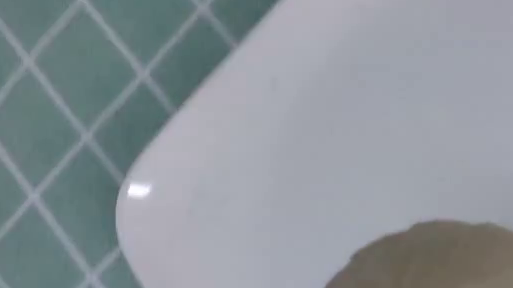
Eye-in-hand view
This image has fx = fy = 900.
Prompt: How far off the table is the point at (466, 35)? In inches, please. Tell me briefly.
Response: Relative to the table, the height of the point at (466, 35) is 0.0 in.

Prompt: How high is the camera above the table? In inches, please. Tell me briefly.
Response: The camera is 11.8 in above the table.

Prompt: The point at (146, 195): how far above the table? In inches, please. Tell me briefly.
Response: Measured up from the table, the point at (146, 195) is at 0.7 in.

